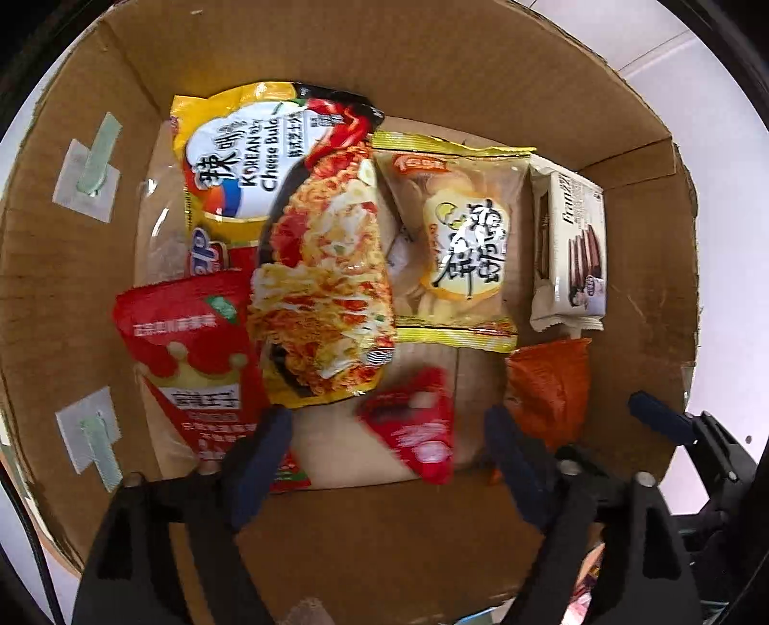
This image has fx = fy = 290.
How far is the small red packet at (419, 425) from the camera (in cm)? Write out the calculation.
Real size ≈ 4.6 cm
Endpoints: (393, 453), (450, 395)
Size in the image = √((450 − 393)² + (453 − 395)²) = 81 px
Depth = focal length × real size / size in the image = 290 × 4.6 / 81 = 16.5 cm
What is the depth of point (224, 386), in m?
0.099
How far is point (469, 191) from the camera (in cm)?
12.6
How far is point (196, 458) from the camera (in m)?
0.140
